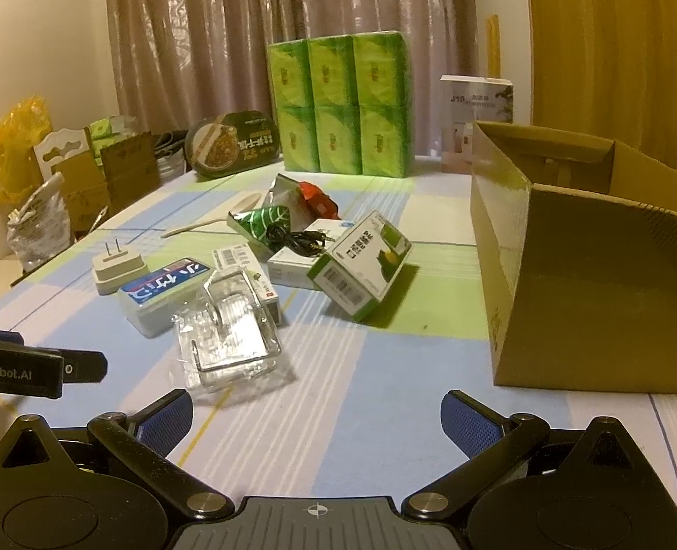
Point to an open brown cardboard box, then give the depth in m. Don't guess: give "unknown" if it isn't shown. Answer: (587, 276), 0.171 m
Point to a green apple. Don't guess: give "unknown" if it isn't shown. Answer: unknown
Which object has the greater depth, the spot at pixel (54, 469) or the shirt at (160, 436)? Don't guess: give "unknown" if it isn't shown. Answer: unknown
